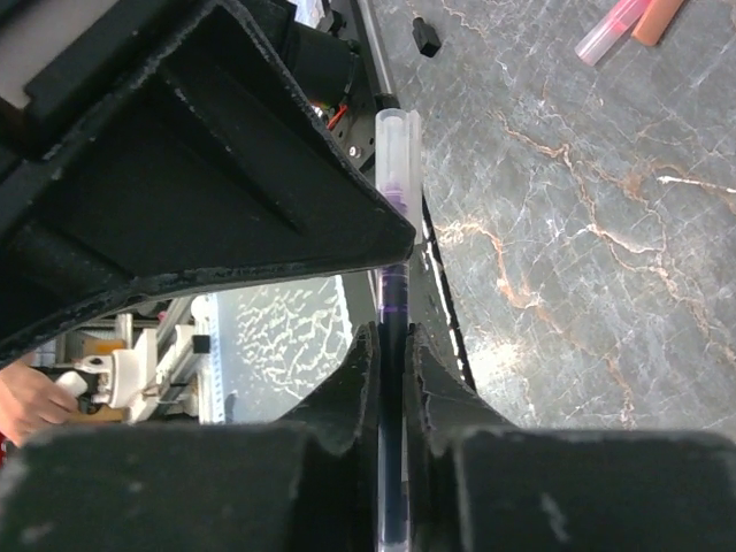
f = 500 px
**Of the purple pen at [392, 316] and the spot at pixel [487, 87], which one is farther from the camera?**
The spot at pixel [487, 87]

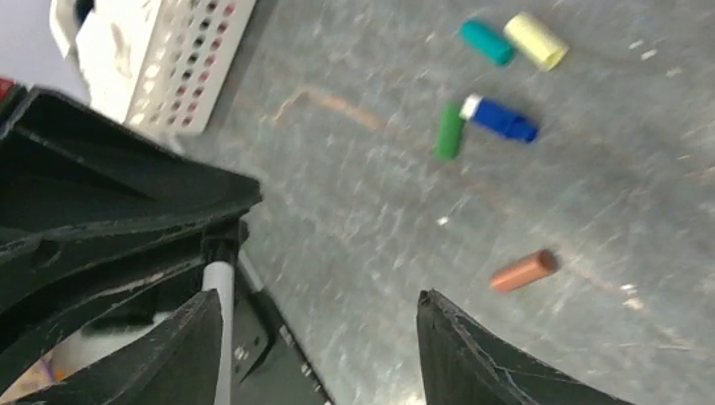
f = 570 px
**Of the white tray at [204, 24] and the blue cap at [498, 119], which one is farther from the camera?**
The white tray

